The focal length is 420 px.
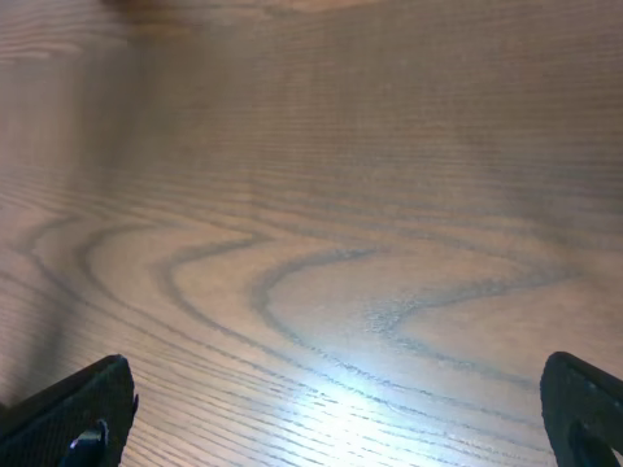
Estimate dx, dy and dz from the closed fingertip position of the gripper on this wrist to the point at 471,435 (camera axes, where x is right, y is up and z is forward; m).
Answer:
(0.083, -0.075, 0.129)

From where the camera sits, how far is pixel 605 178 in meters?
0.213

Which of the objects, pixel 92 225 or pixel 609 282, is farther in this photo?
pixel 92 225

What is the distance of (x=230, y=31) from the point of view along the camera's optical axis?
360 mm

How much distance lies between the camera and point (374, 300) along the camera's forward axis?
0.860 ft

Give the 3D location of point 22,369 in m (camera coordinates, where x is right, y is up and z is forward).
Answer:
(-0.278, -0.131, 0.416)

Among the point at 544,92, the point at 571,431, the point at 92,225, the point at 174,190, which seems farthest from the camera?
the point at 92,225

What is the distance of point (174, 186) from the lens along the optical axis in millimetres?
361

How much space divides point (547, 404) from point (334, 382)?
7.36 inches

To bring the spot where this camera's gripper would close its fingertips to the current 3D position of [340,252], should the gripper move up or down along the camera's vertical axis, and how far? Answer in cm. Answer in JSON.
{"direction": "up", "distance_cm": 2.2}

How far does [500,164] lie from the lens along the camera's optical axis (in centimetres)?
23.9

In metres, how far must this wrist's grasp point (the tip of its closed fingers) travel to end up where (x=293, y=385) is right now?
0.196

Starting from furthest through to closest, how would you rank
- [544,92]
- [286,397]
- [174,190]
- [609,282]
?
[174,190] → [286,397] → [544,92] → [609,282]

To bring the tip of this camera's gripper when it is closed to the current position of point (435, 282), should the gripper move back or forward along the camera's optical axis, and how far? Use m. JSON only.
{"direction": "forward", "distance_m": 0.151}

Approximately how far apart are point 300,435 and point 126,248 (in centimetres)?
22.0

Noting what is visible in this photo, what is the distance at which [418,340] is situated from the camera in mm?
245

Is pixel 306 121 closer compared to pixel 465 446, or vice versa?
pixel 465 446

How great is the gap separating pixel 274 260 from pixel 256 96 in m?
0.132

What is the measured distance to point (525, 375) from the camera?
216 millimetres

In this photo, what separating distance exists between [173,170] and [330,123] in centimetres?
14.8

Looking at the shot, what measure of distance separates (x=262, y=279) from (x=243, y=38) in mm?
203

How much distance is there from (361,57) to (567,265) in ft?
0.624

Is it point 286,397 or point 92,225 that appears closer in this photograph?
point 286,397

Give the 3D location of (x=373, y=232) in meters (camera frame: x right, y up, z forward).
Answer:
(0.040, 0.001, 0.270)

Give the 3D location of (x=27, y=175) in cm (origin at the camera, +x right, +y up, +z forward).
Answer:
(-30.7, 6.3, 46.8)

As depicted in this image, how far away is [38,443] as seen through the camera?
0.225 ft

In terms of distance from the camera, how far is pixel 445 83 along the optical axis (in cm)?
26.2
